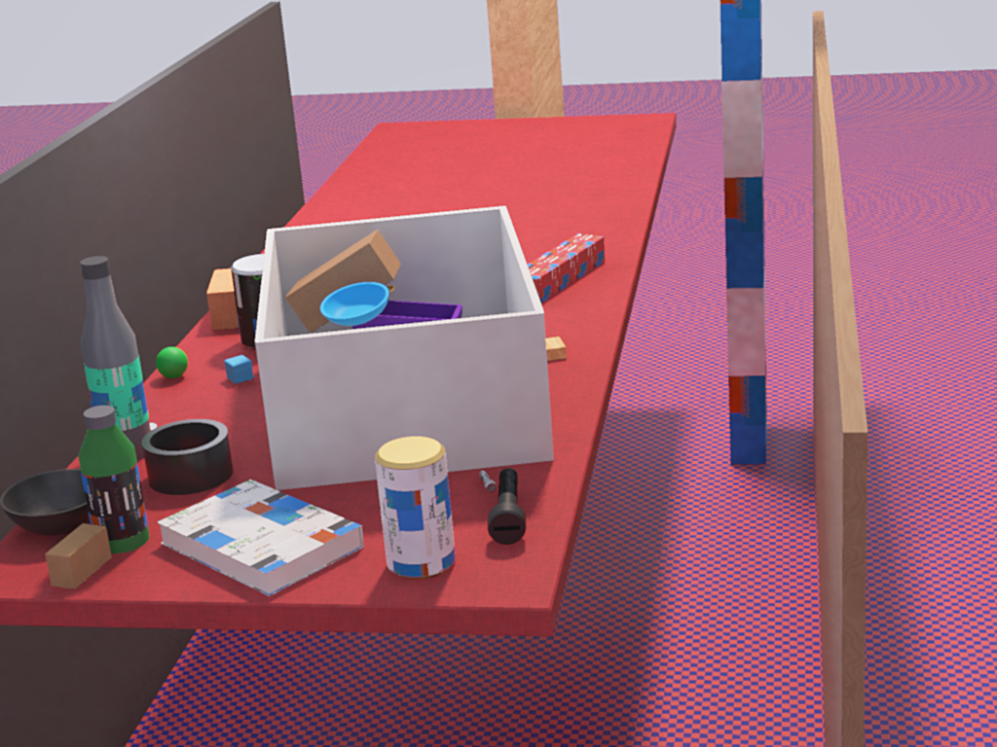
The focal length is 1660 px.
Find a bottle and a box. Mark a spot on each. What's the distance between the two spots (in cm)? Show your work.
Bottle: pixel (112, 481), depth ≈ 164.0 cm
Box: pixel (78, 555), depth ≈ 160.7 cm
Gap in the image plane ≈ 7.4 cm
Depth gap = 164.0 − 160.7 = 3.3 cm
Straight-line distance = √(gap in the image plane² + depth gap²) = √(7.4² + 3.3²) = 8.1 cm
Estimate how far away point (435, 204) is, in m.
2.734
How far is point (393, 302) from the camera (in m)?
2.042
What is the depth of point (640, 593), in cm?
277.1
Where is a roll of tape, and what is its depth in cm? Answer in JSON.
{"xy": [187, 456], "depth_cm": 176.8}
